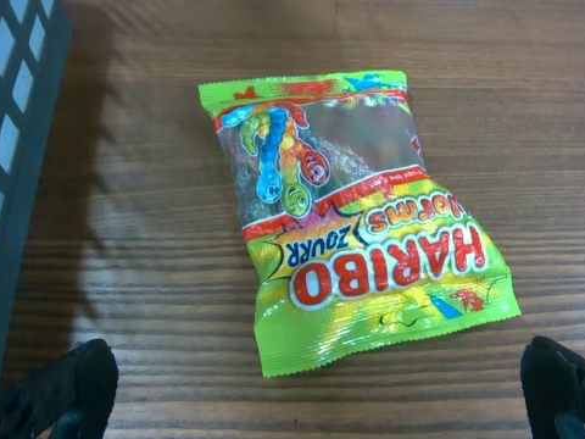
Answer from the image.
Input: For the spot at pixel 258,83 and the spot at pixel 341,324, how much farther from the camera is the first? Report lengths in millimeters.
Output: 62
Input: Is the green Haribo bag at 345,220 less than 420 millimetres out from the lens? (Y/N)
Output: Y.
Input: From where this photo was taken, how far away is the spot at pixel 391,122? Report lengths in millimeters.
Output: 232
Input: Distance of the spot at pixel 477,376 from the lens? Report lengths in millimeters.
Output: 197
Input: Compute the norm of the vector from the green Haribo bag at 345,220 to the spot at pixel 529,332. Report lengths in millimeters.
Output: 121
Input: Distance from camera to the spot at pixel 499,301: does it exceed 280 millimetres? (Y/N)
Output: N.
